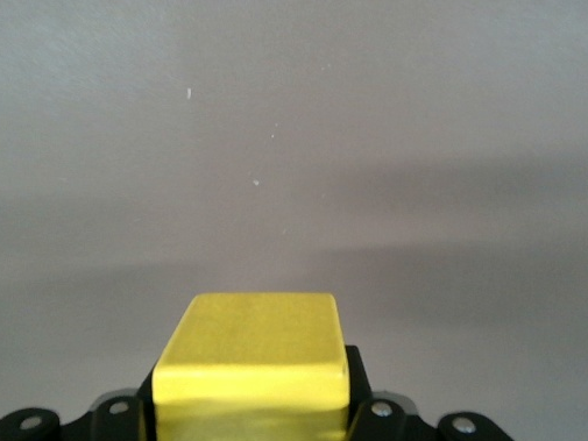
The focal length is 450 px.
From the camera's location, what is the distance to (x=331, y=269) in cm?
29.3

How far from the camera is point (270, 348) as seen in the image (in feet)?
0.41

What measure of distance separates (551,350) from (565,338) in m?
0.01

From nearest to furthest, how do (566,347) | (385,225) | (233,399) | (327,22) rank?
(233,399) < (327,22) < (385,225) < (566,347)

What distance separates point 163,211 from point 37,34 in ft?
0.41

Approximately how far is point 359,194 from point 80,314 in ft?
0.66

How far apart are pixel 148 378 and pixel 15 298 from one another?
222 mm

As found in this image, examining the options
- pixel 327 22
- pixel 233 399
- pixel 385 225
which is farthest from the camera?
pixel 385 225

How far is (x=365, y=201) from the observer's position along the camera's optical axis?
28.2 cm

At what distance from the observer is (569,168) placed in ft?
0.90

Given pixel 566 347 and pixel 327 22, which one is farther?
pixel 566 347

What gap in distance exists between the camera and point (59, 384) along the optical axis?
317 millimetres

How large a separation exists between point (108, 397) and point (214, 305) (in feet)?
0.13

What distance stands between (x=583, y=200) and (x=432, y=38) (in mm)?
140

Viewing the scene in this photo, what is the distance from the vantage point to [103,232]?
28.8cm

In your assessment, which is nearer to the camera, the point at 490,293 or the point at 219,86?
the point at 219,86

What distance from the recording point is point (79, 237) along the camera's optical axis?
11.41 inches

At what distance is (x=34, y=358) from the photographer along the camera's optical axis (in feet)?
1.02

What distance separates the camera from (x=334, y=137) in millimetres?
272

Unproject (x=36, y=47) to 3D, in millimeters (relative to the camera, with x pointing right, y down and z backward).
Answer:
(-151, -102, -260)

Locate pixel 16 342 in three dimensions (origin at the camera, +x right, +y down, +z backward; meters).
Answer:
(-0.190, 0.084, -0.309)

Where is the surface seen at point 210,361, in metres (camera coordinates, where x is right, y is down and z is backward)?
(-0.022, 0.037, -0.118)
